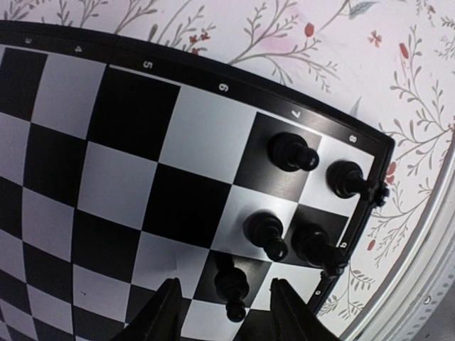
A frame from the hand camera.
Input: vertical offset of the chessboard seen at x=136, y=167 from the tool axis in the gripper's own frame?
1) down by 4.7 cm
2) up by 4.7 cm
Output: 2
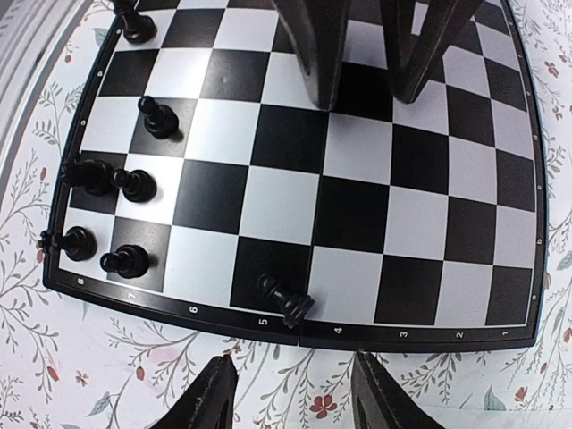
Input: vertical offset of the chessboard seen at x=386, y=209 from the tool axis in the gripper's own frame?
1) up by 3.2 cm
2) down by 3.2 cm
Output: 1
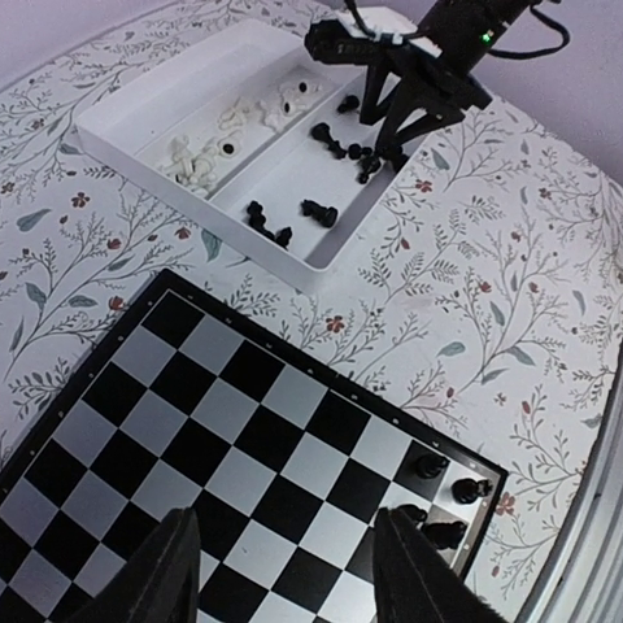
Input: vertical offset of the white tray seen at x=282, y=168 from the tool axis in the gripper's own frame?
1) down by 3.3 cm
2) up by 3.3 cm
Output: 2
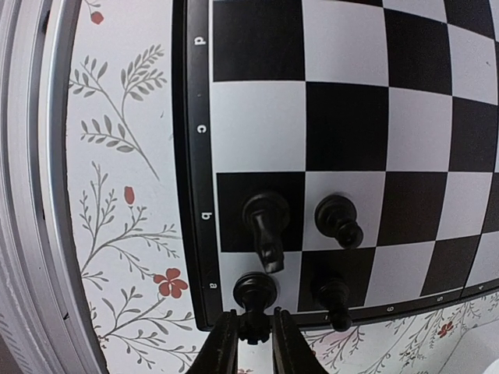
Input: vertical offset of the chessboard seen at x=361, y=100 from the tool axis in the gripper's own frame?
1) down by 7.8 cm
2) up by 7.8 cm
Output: 2
